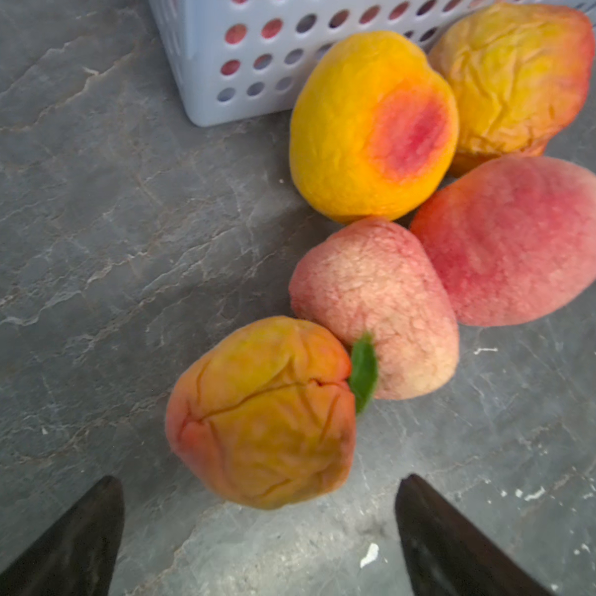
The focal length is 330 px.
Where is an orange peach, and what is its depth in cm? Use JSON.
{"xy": [259, 414], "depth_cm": 10.5}
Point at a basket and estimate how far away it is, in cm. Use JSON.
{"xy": [243, 48], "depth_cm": 13.1}
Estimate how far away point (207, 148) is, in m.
0.172
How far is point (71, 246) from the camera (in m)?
0.151
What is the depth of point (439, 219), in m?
0.141
